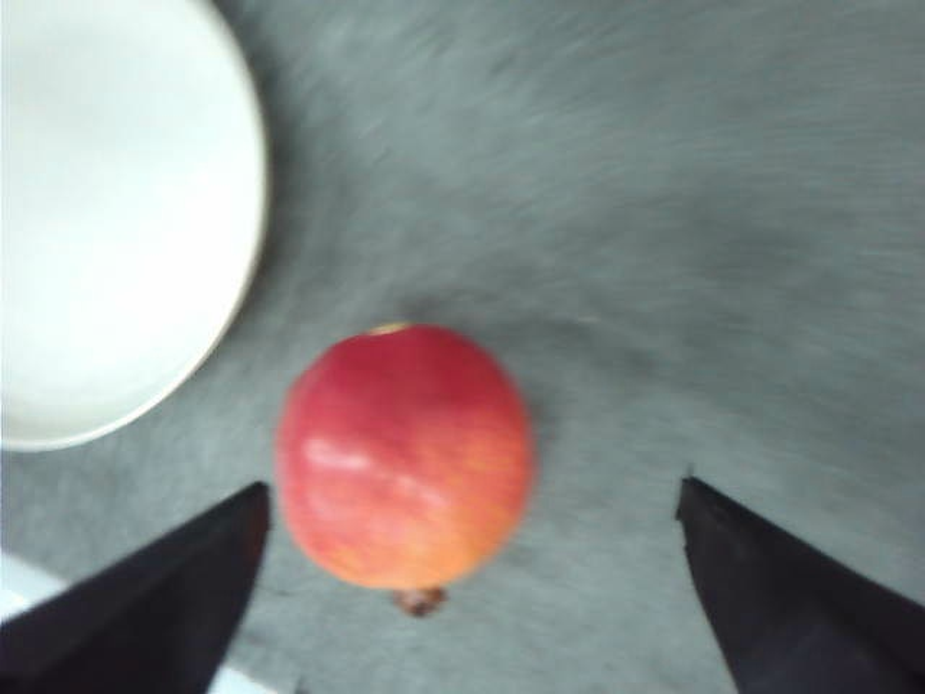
Q1. In the real world, how wide is the pomegranate at pixel (406,451)?
A) 1.4 in
B) 2.0 in
C) 2.9 in
A1. C) 2.9 in

